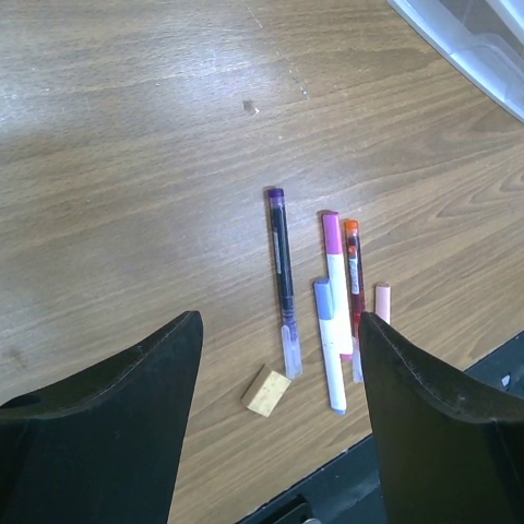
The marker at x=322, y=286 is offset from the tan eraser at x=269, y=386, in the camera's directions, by 4 cm to the right, 7 cm up and 1 cm forward.
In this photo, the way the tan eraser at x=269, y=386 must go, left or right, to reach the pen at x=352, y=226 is right.
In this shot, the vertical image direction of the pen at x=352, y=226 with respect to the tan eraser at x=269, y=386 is up.
